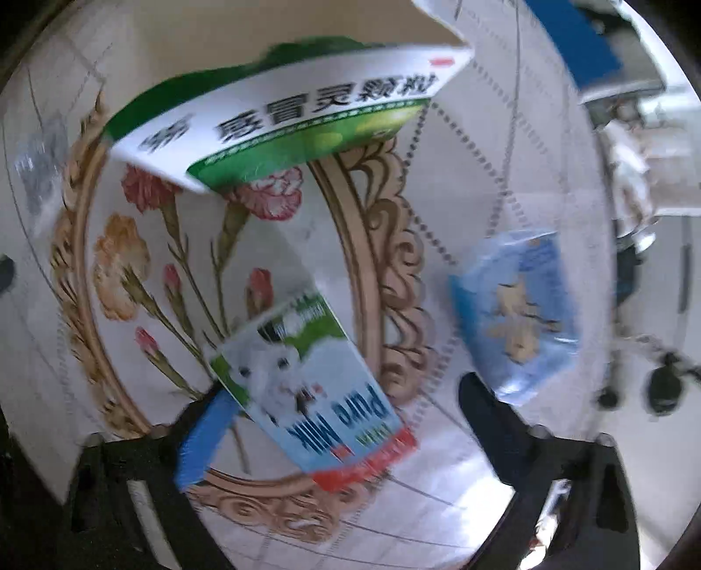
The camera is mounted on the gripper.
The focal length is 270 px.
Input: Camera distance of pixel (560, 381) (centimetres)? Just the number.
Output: 15.5
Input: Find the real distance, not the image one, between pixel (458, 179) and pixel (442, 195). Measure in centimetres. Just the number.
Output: 1.2
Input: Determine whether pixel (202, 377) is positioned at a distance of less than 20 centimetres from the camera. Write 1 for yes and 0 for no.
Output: 1
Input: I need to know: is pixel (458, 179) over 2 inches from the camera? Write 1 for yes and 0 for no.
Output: 1
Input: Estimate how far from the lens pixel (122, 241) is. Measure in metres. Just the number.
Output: 0.090
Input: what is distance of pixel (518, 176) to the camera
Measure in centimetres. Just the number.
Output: 11.2
